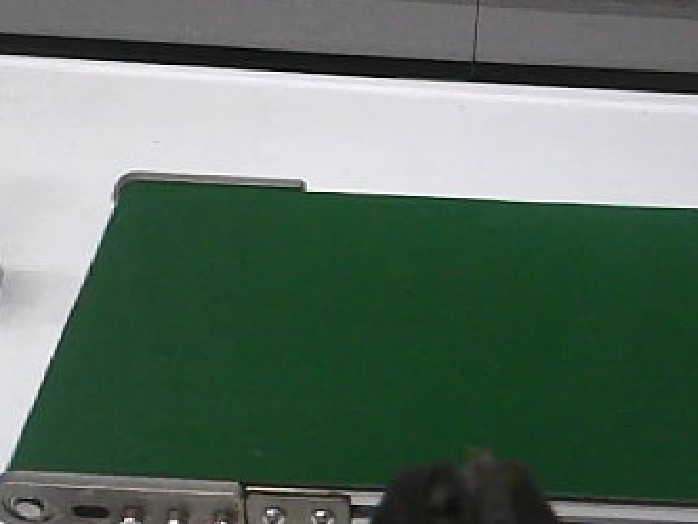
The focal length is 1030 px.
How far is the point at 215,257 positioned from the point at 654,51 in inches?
12.78

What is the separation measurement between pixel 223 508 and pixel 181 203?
14.8 cm

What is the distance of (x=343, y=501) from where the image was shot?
0.331m

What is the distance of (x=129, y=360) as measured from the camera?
37.2 centimetres

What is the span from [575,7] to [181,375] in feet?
1.125

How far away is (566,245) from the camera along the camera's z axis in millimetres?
413

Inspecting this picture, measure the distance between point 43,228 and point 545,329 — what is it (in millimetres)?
274

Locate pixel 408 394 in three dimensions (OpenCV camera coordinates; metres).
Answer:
(0.021, 0.046, 0.357)

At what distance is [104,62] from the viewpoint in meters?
0.642

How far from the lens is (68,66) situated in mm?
638

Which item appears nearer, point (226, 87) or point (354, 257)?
point (354, 257)

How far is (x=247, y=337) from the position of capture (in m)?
0.379

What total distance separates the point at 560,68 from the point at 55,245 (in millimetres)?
306

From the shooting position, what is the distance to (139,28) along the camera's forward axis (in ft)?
2.071

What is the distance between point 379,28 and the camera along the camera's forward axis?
61.1 cm

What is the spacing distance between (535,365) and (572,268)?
0.055 meters

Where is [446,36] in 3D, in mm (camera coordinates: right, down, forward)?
(58, -133, 611)

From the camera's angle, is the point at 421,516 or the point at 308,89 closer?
the point at 421,516

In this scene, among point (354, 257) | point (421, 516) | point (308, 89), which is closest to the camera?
point (421, 516)

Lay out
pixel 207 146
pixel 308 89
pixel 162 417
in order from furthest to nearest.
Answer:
pixel 308 89
pixel 207 146
pixel 162 417

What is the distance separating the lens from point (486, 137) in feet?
1.914

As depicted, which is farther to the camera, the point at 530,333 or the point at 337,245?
the point at 337,245

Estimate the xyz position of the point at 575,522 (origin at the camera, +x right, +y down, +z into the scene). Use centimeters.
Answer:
(7.4, 8.5, 32.9)
